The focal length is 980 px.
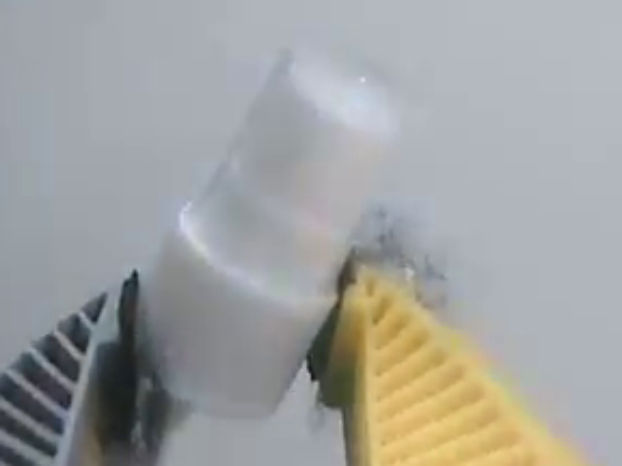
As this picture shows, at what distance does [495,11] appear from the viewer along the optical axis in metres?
0.529

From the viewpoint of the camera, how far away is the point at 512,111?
50.8 centimetres

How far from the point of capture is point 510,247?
1.598 feet

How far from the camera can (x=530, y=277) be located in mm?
480

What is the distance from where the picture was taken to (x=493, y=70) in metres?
0.519

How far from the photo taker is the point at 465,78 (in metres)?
0.521

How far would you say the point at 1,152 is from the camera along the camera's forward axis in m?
0.597

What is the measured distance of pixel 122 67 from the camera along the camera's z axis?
590 mm
